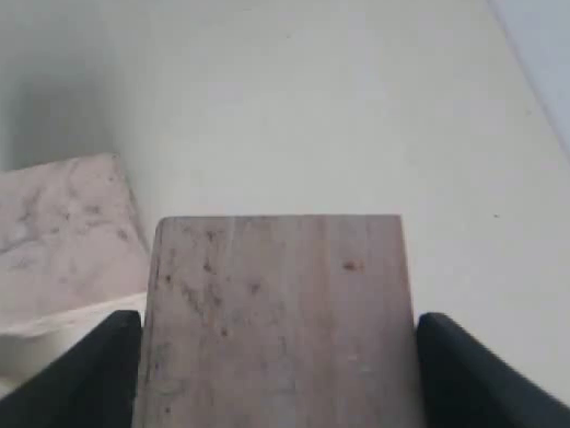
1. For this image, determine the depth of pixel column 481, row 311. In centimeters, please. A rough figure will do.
Roughly 37 cm.
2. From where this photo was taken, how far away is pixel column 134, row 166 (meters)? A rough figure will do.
0.36 m.
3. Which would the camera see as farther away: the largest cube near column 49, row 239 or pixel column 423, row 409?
The largest cube near column 49, row 239 is deeper.
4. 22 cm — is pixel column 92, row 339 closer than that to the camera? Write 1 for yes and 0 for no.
1
